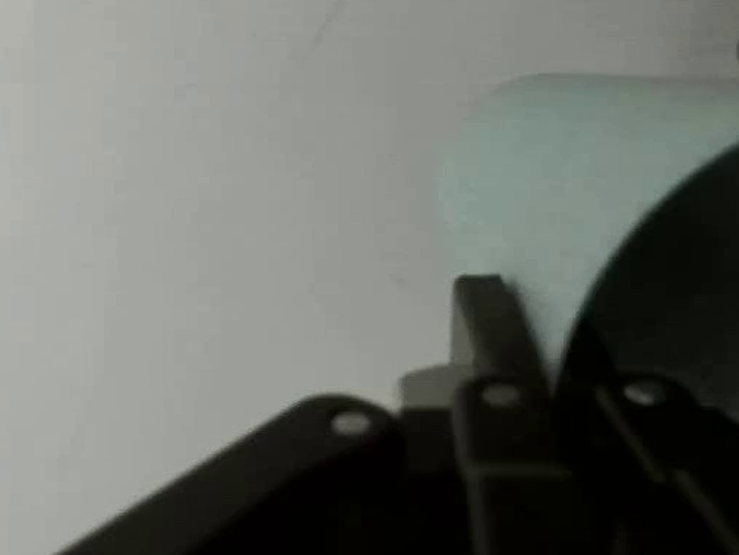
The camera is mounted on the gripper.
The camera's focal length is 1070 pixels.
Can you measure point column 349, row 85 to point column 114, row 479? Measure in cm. approximately 18.5 centimeters
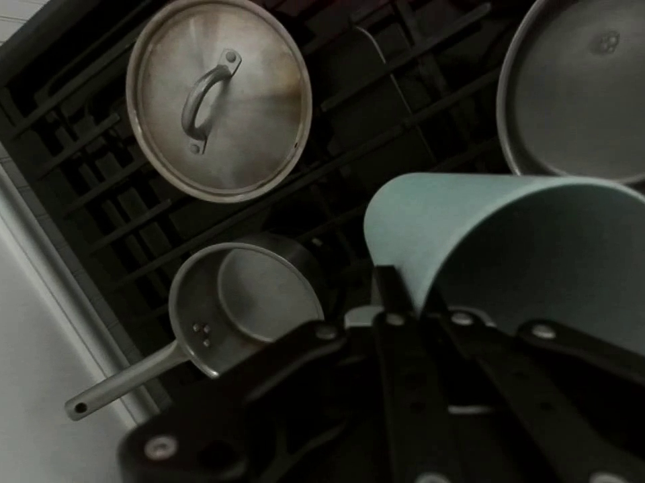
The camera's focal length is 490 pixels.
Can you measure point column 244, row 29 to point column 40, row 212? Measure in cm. approximately 37.0 centimeters
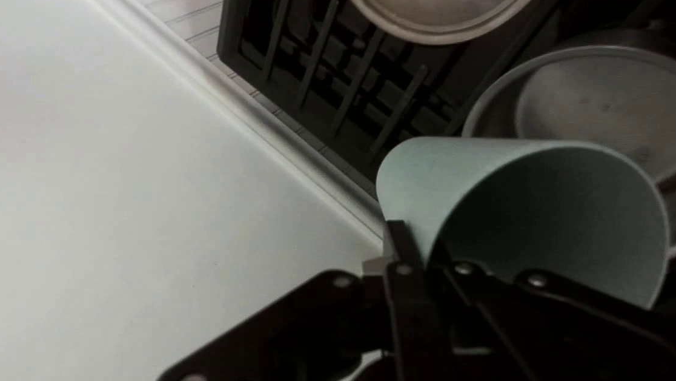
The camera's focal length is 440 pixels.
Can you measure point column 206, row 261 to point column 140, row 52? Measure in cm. approximately 29.6 centimeters
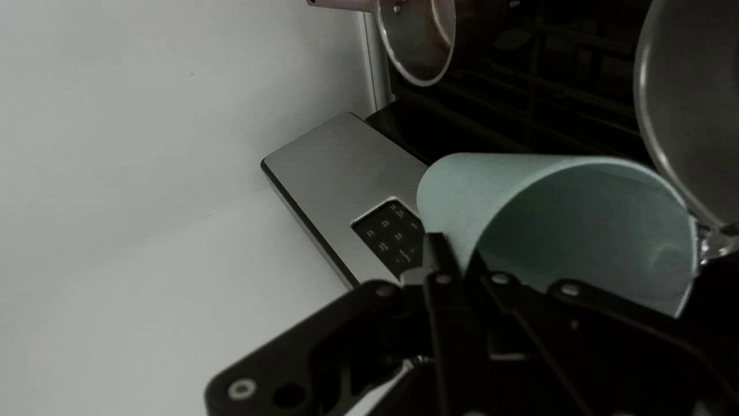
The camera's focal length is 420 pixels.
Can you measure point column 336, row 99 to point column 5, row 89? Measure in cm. approximately 49.6 centimeters
